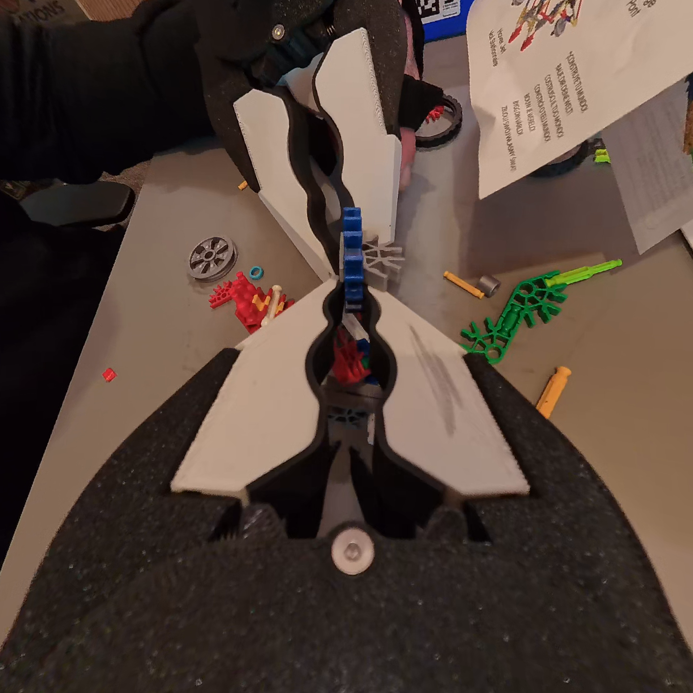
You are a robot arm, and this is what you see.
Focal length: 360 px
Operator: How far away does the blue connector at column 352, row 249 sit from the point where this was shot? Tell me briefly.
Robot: Roughly 0.124 m.
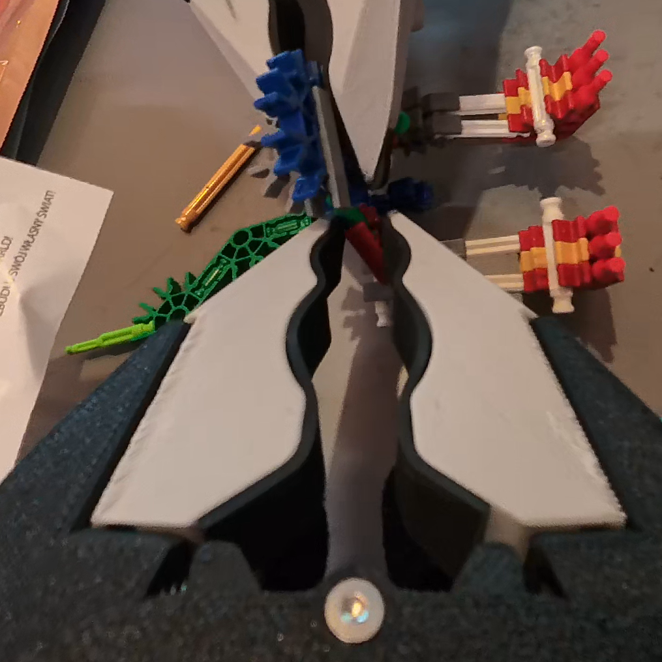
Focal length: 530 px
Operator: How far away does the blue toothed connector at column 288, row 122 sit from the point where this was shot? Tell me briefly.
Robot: Roughly 0.114 m.
